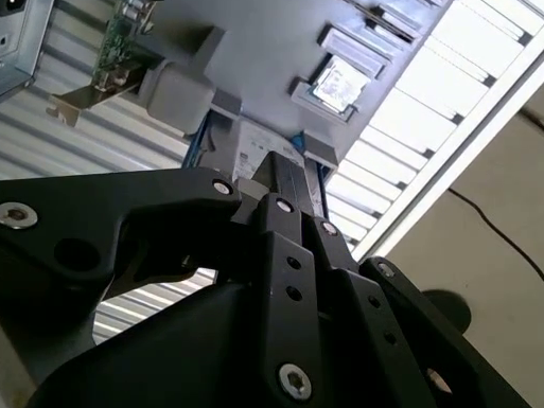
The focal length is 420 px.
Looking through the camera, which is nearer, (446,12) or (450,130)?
(446,12)

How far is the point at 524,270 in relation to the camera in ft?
5.02

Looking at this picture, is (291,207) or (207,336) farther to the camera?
(291,207)

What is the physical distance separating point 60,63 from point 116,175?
30.5cm

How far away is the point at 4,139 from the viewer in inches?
14.74

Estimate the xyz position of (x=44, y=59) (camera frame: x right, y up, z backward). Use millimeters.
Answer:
(-188, 119, -337)

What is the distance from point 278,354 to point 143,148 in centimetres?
34.6

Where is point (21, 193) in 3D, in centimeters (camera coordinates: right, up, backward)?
(-4.4, 0.2, -7.3)

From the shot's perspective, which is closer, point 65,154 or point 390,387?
point 390,387

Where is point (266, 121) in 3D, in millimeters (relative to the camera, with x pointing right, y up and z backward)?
(-5, 72, -361)

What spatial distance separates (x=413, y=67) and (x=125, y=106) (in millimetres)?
247

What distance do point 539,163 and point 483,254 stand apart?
371 mm

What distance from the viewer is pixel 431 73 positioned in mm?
347

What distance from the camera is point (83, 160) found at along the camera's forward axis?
38.8 centimetres

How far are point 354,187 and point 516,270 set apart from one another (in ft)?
4.60

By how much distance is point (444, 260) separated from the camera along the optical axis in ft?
4.89

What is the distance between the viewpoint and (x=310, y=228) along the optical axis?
0.402ft

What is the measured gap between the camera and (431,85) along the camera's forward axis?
353mm

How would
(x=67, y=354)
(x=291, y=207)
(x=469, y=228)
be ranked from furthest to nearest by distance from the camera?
(x=469, y=228), (x=291, y=207), (x=67, y=354)

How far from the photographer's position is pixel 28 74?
0.33m

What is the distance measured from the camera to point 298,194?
137 millimetres

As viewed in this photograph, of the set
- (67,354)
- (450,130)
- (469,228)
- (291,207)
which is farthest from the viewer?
(469,228)

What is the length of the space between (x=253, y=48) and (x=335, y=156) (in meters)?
0.11
